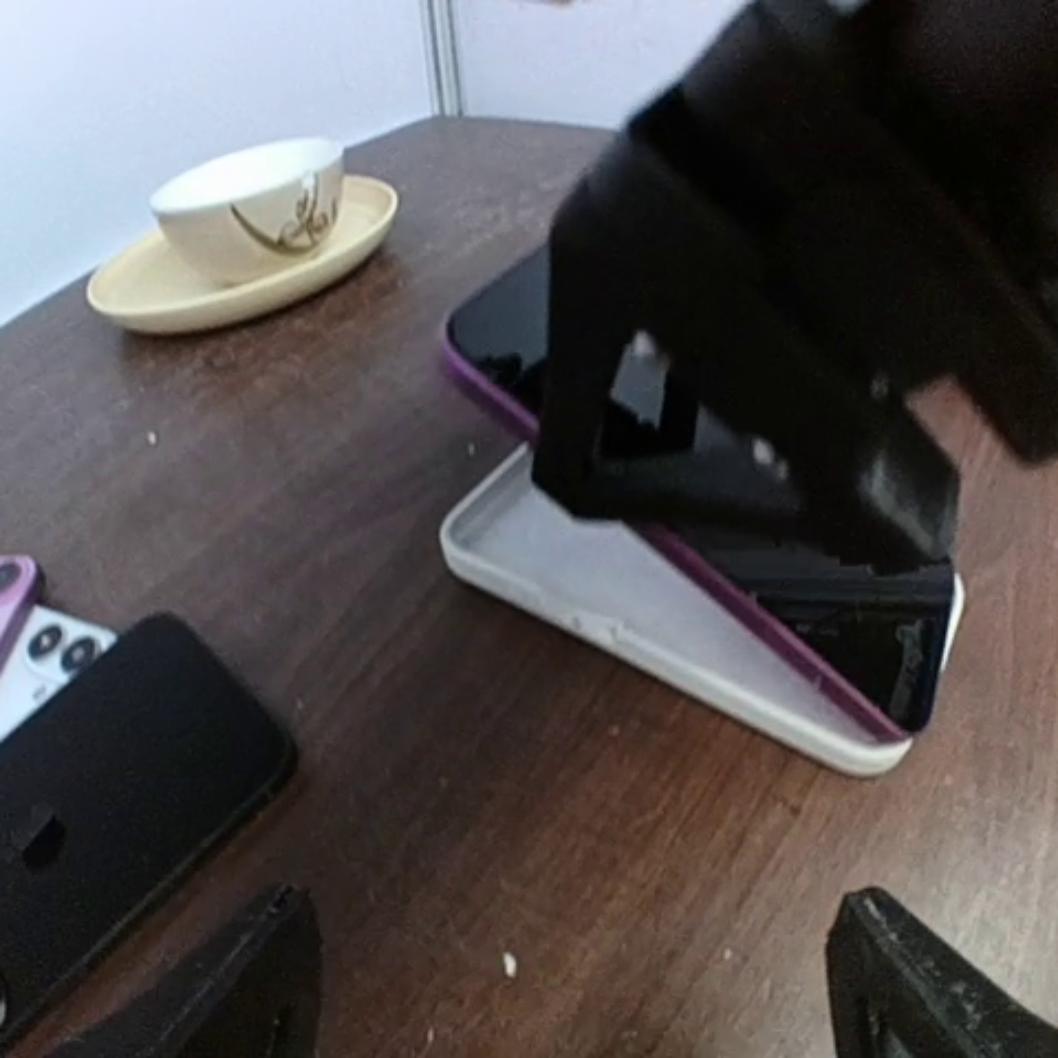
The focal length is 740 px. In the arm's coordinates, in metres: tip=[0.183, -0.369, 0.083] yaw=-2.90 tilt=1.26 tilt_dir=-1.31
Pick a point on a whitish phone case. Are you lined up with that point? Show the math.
Whitish phone case: pixel (585, 578)
Where the gripper would land if it went straight down: (585, 1024)
Offset right in the image ≈ 0.000 m
Offset up in the image ≈ 0.124 m
Image right, in the arm's axes = (cos(yaw), sin(yaw)) = (cos(-2.90), sin(-2.90)) = (-0.971, -0.239)
Image up, in the arm's axes = (-sin(yaw), cos(yaw)) = (0.239, -0.971)
Move = offset right × image right + offset up × image up = 0.000 × (-0.971, -0.239) + 0.124 × (0.239, -0.971) = (0.030, -0.120) m
Goal = tip + move = (0.183, -0.369) + (0.030, -0.120) = (0.213, -0.489) m
Distance to move = √(0.030² + (-0.120)²) = 0.124 m
Lined up (within 0.02 m)? 0.124 ≥ 0.02, so no
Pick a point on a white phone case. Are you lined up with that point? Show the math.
White phone case: pixel (27, 684)
Where the gripper would land if it went straight down: (585, 1024)
Offset right in the image ≈ -0.177 m
Offset up in the image ≈ 0.077 m
Image right, in the arm's axes = (cos(yaw), sin(yaw)) = (cos(-2.90), sin(-2.90)) = (-0.971, -0.239)
Image up, in the arm's axes = (-sin(yaw), cos(yaw)) = (0.239, -0.971)
Move = offset right × image right + offset up × image up = -0.177 × (-0.971, -0.239) + 0.077 × (0.239, -0.971) = (0.190, -0.032) m
Goal = tip + move = (0.183, -0.369) + (0.190, -0.032) = (0.373, -0.401) m
Distance to move = √(0.190² + (-0.032)²) = 0.193 m
Lined up (within 0.02 m)? 0.193 ≥ 0.02, so no
